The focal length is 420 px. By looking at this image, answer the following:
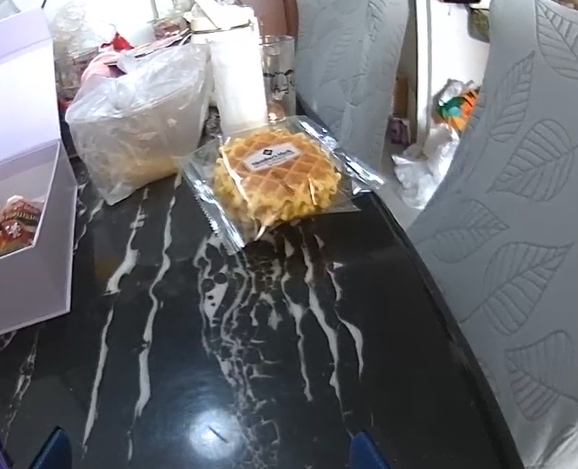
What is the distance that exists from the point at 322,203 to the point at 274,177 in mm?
38

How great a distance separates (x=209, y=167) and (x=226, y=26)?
11.96 inches

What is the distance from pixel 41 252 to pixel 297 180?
178 mm

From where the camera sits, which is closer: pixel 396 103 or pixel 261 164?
pixel 261 164

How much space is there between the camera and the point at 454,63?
6.058 ft

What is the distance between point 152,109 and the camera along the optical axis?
0.358 m

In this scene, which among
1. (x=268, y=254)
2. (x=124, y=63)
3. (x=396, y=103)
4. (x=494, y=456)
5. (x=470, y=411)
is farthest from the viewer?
(x=396, y=103)

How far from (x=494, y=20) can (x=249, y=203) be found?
456 mm

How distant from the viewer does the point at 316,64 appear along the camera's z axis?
81.6 cm

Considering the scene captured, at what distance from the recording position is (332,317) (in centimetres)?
24.7

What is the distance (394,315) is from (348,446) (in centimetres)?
9.1

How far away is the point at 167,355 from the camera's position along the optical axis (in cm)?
22.6

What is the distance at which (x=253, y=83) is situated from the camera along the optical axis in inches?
14.89

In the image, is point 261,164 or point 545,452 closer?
point 261,164

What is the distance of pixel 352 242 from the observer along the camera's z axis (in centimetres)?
30.9

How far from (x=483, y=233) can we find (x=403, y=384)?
0.350 metres

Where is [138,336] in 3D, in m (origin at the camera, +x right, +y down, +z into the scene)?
(-0.091, 0.061, 0.239)

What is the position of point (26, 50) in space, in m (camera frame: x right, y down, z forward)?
(-0.345, -0.280, 0.471)

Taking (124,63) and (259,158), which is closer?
(259,158)

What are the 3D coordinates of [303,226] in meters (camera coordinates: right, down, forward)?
(0.011, -0.006, 0.326)

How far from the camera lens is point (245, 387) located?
0.207 meters

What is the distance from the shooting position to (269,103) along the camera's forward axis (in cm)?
44.9

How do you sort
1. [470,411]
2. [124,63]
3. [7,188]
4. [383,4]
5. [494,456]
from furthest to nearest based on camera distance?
[383,4]
[124,63]
[7,188]
[470,411]
[494,456]
